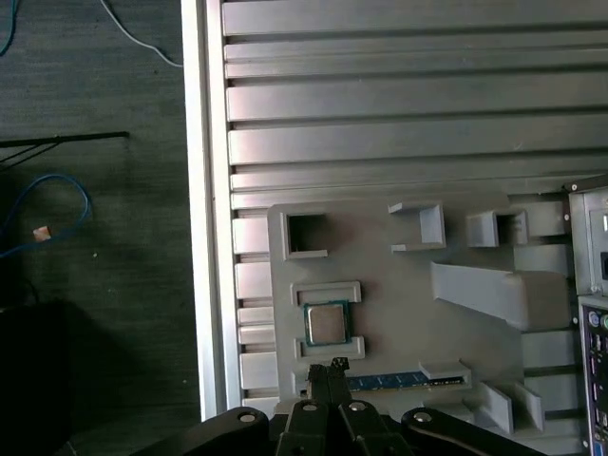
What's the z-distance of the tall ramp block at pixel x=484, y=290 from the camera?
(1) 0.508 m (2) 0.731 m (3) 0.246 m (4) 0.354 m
(3)

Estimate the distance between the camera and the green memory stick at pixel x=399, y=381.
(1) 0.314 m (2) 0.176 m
(1)

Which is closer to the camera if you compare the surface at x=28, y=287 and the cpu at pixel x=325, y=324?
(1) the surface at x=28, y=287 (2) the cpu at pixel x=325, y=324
(2)

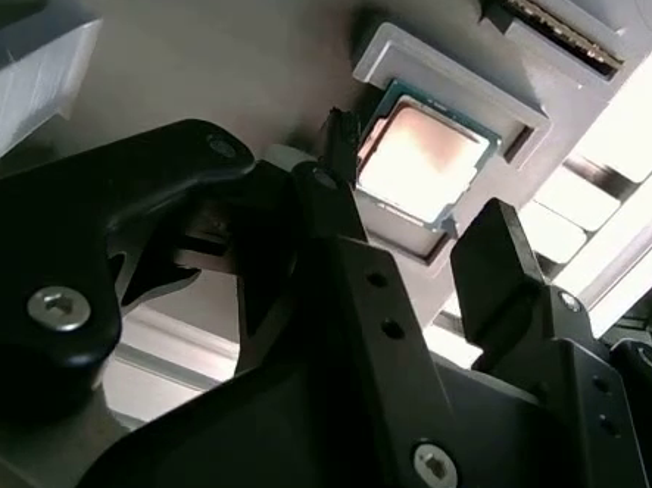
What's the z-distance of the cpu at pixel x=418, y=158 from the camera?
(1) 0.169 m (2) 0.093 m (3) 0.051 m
(1)

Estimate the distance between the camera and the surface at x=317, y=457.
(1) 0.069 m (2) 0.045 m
(1)

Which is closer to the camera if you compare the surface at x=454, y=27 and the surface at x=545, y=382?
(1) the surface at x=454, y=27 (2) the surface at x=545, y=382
(2)

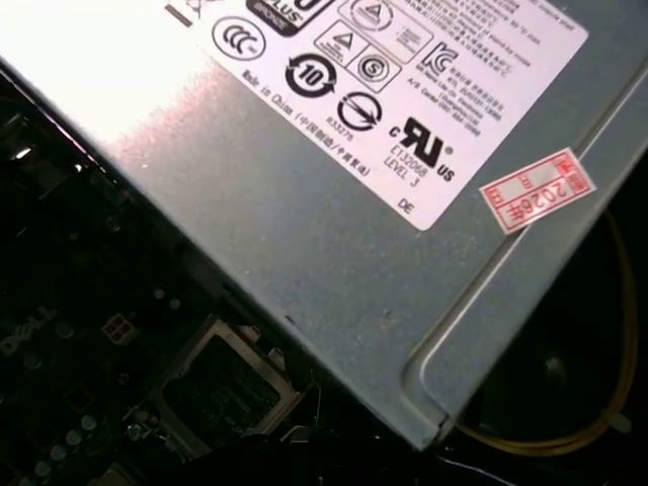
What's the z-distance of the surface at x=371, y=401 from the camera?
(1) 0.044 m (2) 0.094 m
(1)

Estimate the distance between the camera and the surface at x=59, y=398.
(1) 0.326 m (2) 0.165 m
(2)

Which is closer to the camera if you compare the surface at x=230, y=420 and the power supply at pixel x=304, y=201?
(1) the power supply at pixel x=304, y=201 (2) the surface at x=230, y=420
(1)

